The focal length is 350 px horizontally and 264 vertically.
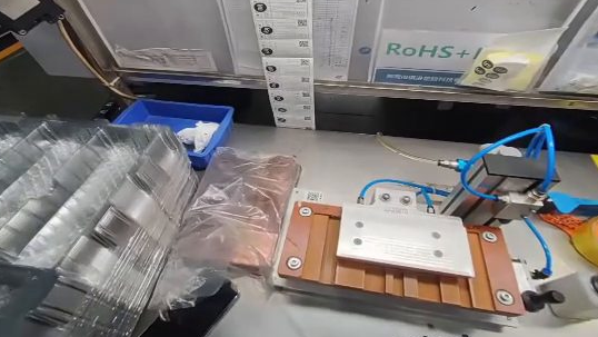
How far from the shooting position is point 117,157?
562 mm

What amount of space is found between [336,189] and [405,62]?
0.332 meters

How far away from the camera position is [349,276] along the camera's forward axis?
52.4 centimetres

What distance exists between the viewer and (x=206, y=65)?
2.093 ft

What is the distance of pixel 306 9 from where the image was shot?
465 millimetres

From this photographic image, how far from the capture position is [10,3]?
424mm

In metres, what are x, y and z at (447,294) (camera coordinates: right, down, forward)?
(0.187, 0.202, 0.517)

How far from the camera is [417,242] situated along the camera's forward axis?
0.520 metres

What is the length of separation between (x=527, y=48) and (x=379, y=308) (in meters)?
0.550

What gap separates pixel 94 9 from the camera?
1.797 feet

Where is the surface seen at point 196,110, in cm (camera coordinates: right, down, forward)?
(-23.5, -17.4, 78.0)

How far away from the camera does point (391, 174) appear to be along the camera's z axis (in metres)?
0.748

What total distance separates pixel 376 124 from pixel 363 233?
1318 millimetres

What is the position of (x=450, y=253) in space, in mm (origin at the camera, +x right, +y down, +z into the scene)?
(196, 138, 509)

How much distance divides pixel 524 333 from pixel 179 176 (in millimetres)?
574

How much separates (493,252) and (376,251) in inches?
6.52

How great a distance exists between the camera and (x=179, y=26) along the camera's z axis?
1.808 feet
